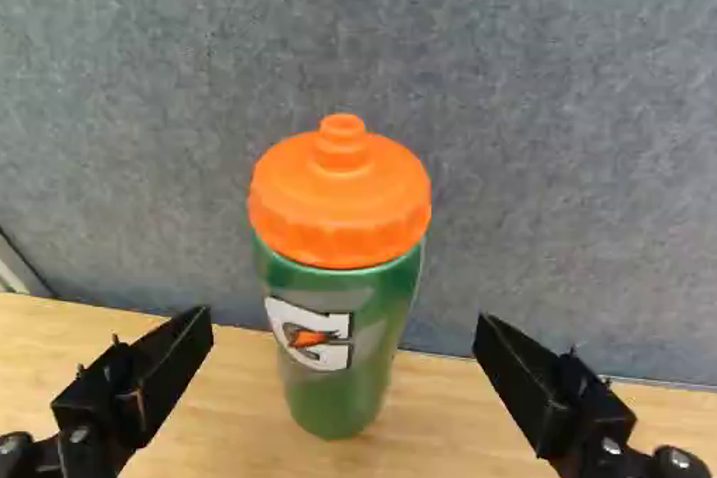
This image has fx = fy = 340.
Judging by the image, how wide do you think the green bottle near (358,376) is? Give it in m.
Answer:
0.062
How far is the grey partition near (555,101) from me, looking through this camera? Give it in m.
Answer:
0.167
